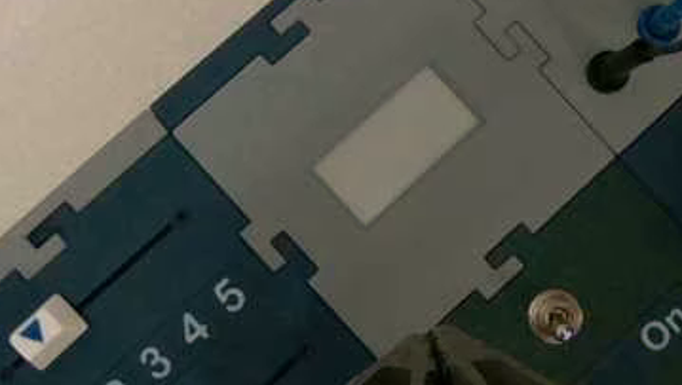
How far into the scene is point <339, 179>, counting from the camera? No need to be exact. 26 cm
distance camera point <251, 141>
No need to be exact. 26 cm
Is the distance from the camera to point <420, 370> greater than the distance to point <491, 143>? no
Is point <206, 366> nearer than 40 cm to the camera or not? yes
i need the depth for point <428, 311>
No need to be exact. 26 cm
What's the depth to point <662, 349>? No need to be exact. 26 cm
